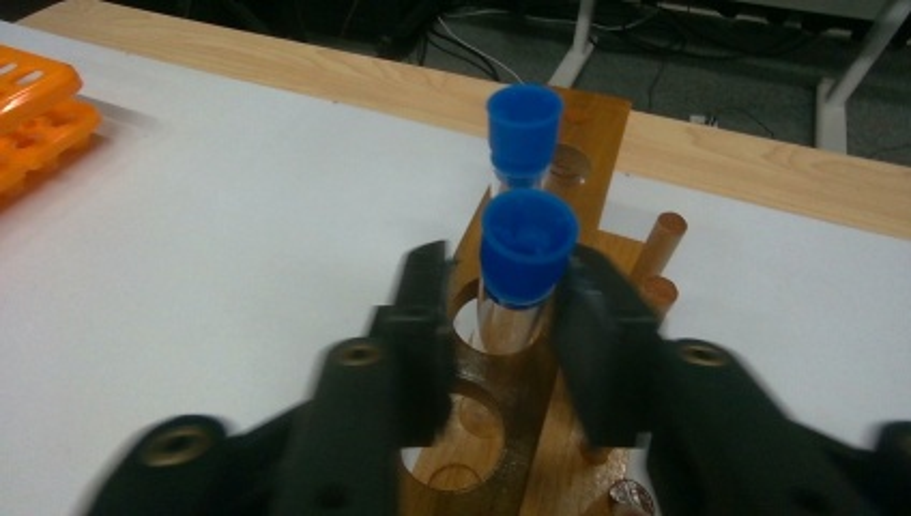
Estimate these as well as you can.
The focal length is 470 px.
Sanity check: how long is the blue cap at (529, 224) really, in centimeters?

1.9cm

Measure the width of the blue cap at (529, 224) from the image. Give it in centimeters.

1.3cm

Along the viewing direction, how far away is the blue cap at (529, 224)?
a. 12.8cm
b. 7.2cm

b

